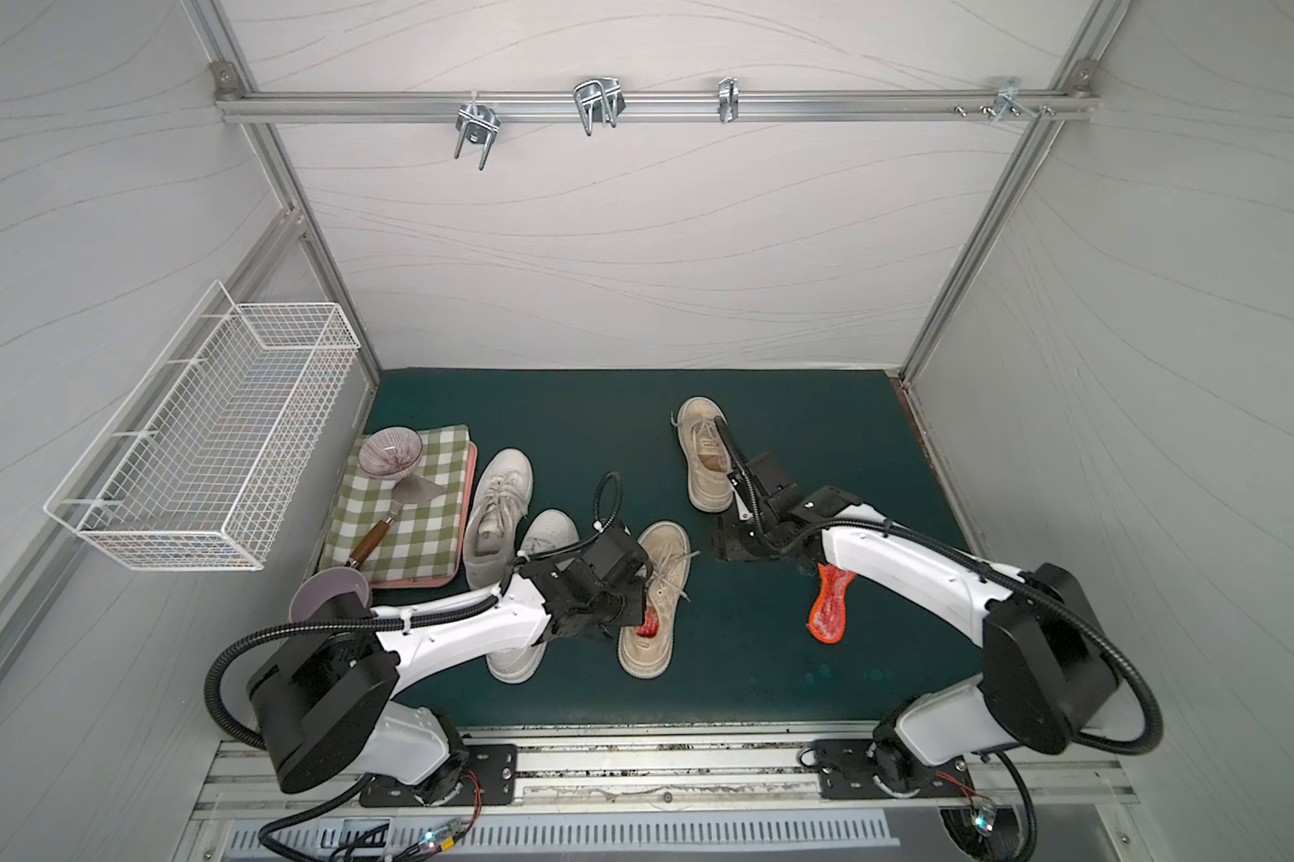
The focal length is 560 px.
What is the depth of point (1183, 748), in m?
0.678
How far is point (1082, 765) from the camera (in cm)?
77.2
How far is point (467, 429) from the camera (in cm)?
111.7
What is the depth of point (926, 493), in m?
1.072
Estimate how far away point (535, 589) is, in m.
0.598
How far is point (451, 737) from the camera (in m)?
0.654
